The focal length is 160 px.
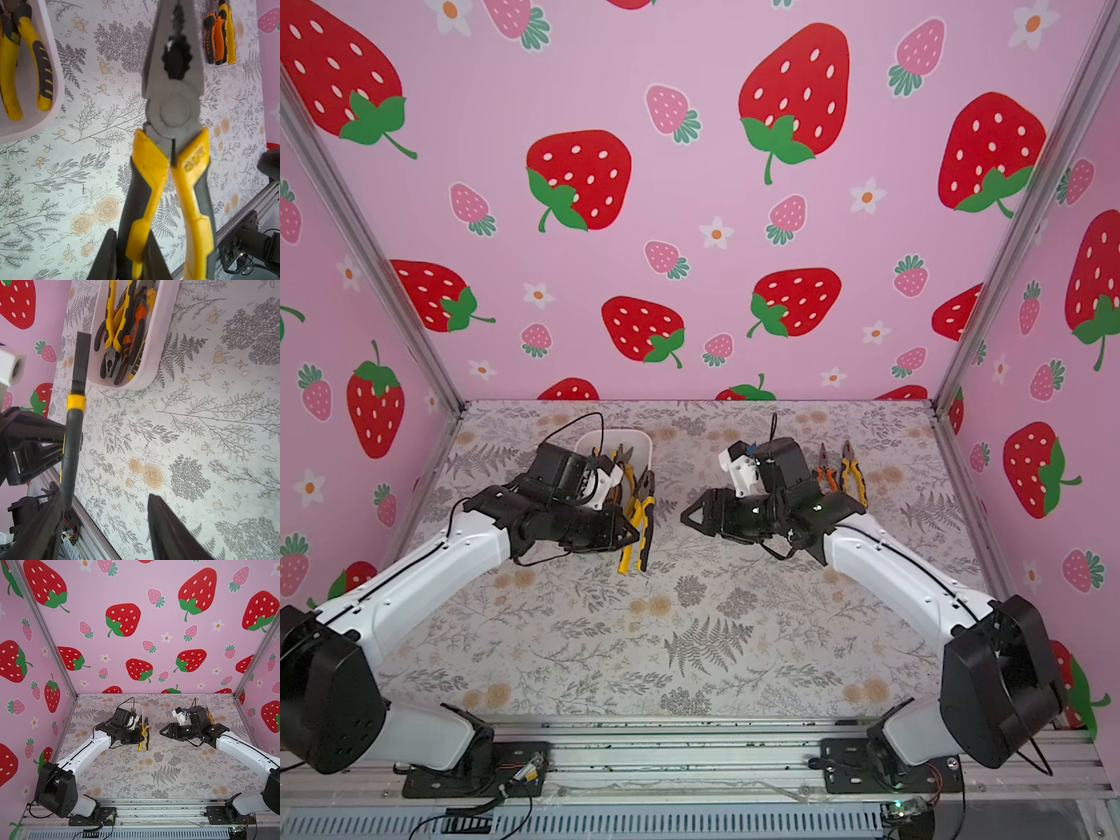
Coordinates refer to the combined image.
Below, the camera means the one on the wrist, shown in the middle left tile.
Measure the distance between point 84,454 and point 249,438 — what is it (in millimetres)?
359

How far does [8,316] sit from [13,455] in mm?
583

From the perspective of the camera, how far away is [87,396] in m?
0.433

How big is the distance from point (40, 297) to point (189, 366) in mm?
609

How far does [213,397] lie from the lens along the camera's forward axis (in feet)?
0.839

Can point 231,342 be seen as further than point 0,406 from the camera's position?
Yes

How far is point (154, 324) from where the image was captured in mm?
240

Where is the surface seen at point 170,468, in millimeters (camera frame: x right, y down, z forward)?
(48, 76, 283)

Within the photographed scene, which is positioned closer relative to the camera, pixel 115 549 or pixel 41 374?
pixel 115 549

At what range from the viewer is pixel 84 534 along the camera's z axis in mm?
401

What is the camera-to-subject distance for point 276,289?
22.5cm

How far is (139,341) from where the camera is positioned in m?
0.316

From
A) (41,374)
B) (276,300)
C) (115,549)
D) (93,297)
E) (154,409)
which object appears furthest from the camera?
(41,374)

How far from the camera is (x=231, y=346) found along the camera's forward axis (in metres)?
0.247

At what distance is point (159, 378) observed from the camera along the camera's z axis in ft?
1.004

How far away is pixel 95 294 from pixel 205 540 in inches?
23.08

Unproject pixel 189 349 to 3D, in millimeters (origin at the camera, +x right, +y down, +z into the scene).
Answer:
(76, -107, 278)

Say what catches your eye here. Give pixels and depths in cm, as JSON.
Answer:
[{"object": "white storage box", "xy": [161, 340], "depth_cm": 28.0}]
